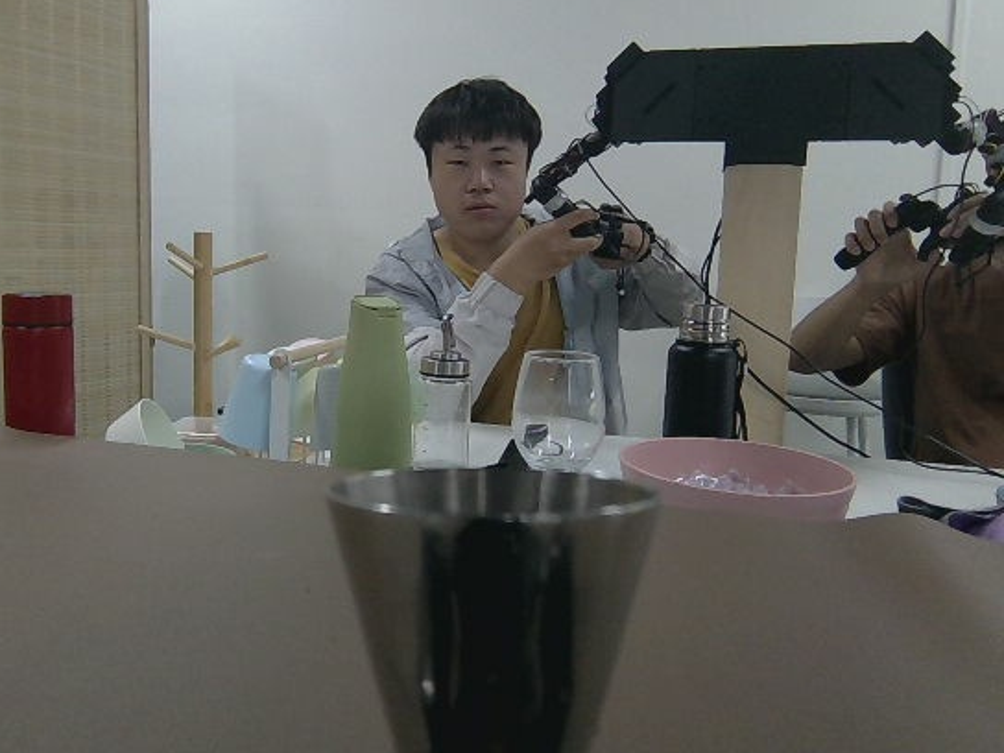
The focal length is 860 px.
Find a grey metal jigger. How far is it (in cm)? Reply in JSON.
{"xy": [493, 578], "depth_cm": 12.6}
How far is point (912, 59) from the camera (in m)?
1.05
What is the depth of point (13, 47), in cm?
161.7
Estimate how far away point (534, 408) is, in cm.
69.9
